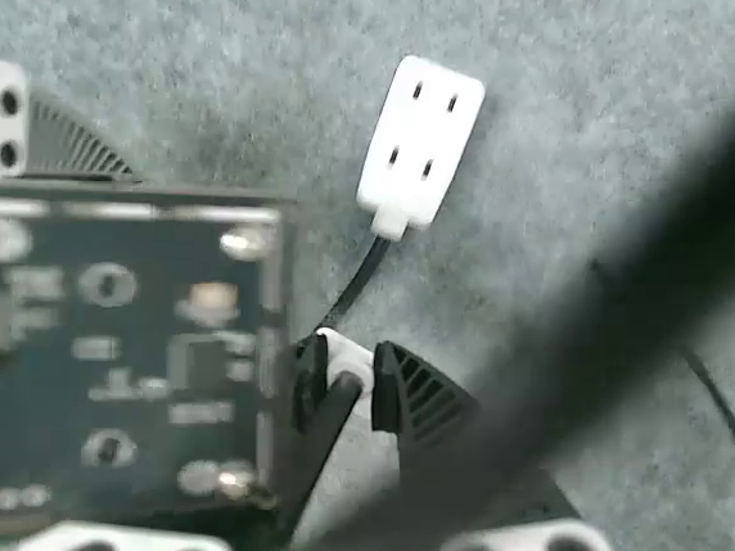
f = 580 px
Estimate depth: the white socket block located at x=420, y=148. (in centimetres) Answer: 18.9cm.
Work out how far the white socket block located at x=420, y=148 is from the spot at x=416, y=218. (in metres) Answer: 0.023m.
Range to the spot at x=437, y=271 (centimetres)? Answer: 20.9cm.
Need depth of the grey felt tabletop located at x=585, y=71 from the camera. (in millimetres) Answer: 207mm.
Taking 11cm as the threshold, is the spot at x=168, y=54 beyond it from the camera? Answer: Yes.
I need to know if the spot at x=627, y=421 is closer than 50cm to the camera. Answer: Yes.
